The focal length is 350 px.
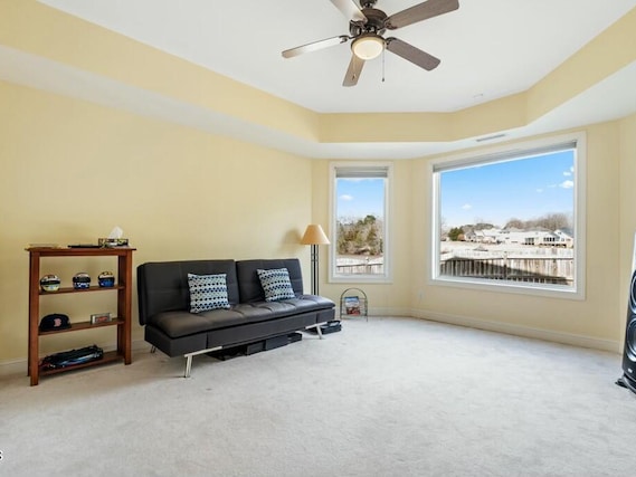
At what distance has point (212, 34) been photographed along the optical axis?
9.42 ft

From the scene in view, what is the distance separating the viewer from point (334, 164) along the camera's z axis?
539 cm

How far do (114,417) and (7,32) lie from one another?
2.68 metres

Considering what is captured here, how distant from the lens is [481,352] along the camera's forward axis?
3.64 m

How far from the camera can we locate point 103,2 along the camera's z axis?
252cm

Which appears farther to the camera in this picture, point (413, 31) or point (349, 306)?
point (349, 306)

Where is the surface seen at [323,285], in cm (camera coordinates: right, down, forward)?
(9, 71, 537)

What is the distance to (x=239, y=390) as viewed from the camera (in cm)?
273

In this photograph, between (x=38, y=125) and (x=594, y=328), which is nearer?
(x=38, y=125)

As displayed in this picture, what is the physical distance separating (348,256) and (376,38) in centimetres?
350

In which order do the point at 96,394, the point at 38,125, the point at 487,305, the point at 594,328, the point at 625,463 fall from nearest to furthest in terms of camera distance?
the point at 625,463 < the point at 96,394 < the point at 38,125 < the point at 594,328 < the point at 487,305

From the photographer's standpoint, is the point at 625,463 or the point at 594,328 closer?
the point at 625,463

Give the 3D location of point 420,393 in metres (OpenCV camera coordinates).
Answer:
(0.78, 1.18, 2.67)

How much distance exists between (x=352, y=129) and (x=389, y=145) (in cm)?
54

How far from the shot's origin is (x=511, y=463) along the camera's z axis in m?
1.86

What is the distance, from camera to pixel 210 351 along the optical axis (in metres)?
3.19

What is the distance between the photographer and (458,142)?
14.9ft

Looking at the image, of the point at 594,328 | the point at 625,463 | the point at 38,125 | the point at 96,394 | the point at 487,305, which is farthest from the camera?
the point at 487,305

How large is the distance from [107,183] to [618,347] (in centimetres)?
547

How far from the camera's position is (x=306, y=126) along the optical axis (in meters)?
4.44

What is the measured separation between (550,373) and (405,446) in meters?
1.88

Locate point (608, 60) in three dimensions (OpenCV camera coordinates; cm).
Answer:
(223, -136, 269)

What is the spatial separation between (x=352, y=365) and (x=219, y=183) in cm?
263
